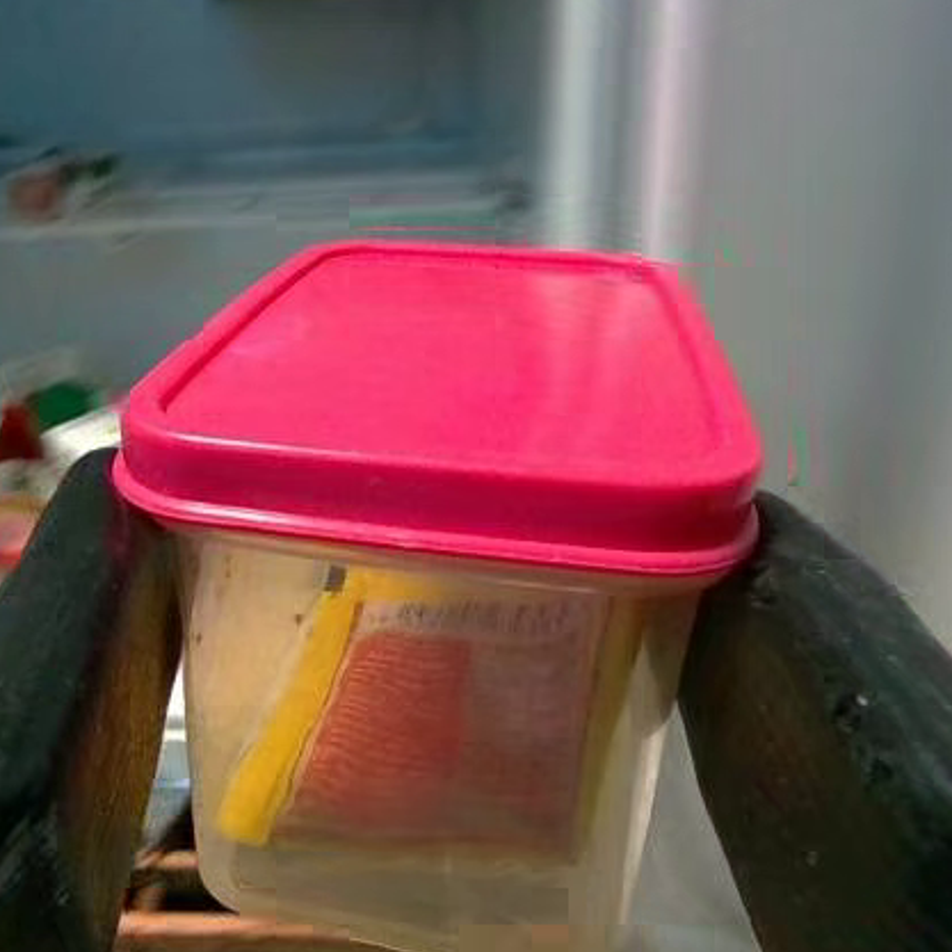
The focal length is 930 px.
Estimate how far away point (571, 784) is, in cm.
9.5
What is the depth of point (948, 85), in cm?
17.7
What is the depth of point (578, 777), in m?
0.094
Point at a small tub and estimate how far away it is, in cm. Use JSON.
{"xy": [448, 473], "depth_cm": 7.5}
